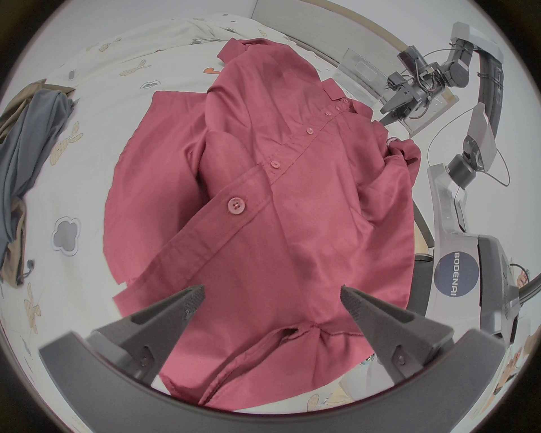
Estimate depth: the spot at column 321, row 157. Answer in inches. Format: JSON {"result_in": 7.5}
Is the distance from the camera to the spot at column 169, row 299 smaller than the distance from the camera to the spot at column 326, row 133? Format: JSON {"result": true}
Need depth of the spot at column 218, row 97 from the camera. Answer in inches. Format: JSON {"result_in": 5.2}
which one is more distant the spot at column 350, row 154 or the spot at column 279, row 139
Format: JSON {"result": "spot at column 350, row 154"}
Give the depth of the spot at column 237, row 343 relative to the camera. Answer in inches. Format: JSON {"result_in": 3.7}
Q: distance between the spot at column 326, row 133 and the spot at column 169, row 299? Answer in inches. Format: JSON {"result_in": 11.3}
